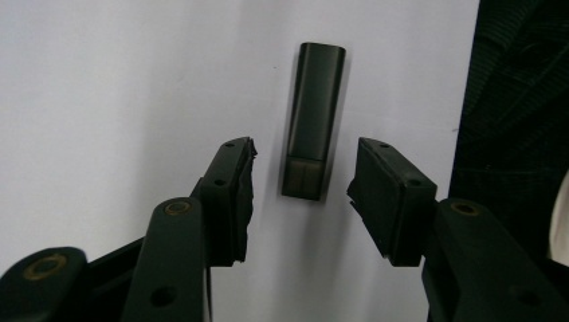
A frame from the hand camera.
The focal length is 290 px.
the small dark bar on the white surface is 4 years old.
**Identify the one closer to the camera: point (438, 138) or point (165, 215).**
Point (165, 215).

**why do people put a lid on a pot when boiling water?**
it keeps the heat in so the water boils faster.

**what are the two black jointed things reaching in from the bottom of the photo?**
gripper fingers

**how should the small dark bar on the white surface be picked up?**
gently, by its long sides

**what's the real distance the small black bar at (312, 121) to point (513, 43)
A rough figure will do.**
156 mm.

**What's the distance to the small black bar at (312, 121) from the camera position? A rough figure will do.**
115 mm.

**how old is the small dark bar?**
it's 4 years old.

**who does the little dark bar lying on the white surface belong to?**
i can't tell who owns it from the photo.

